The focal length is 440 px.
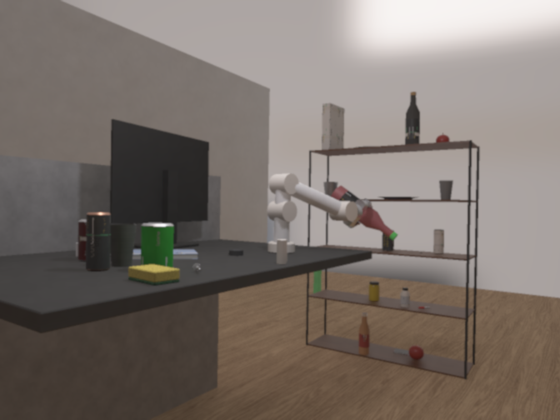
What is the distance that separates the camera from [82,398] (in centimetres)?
146.7

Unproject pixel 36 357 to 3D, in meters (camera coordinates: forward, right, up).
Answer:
(1.331, -0.752, -0.454)

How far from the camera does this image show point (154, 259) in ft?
3.256

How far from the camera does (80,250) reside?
1.144 metres

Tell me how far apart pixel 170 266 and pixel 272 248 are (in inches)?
19.66

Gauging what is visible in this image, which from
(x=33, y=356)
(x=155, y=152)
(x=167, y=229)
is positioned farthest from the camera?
(x=155, y=152)

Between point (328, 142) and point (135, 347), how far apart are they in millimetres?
1633

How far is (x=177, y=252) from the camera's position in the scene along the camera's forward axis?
1.279 m

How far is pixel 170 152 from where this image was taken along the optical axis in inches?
63.91

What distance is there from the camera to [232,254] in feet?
4.465

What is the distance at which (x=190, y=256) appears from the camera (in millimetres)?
1262

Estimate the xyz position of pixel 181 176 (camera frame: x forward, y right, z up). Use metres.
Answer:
(1.685, -0.379, 0.130)

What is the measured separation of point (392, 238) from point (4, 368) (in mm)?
1378

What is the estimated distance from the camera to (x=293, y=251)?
147.5 centimetres

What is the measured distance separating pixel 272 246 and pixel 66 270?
0.659m

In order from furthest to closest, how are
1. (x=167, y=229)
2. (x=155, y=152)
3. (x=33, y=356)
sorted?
(x=155, y=152)
(x=33, y=356)
(x=167, y=229)

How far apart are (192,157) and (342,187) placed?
62.6cm

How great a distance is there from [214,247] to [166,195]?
0.258 m

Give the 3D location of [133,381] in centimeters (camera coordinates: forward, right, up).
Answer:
(164.3, -55.1, -64.6)

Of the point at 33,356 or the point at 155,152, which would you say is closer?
the point at 33,356

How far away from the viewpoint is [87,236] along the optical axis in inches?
38.93

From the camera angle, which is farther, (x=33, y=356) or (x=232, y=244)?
(x=232, y=244)

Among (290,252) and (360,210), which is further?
(360,210)
